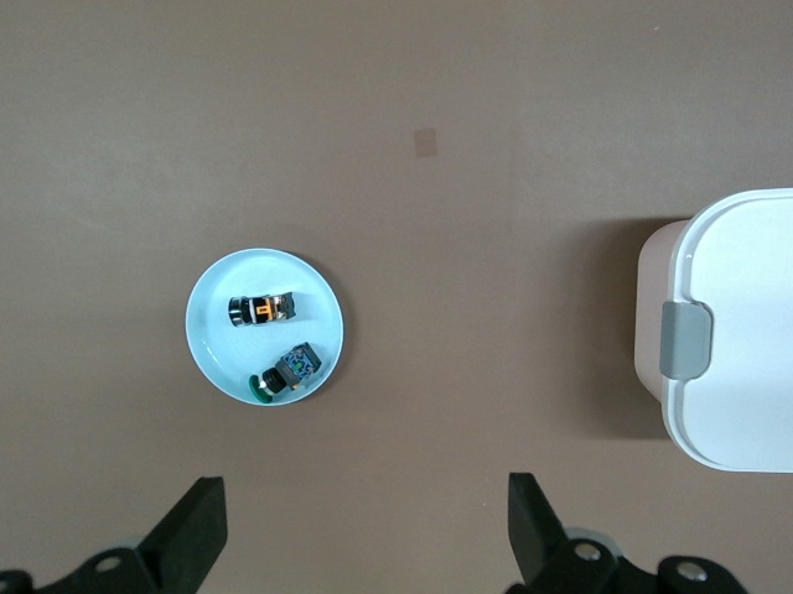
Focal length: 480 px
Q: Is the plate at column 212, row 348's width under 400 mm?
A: Yes.
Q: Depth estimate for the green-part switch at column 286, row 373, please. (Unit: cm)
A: About 54.4 cm.
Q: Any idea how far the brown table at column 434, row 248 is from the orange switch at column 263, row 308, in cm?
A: About 20.2 cm.
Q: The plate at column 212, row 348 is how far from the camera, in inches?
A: About 22.6 in.
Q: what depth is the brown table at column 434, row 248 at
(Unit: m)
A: About 0.544 m.
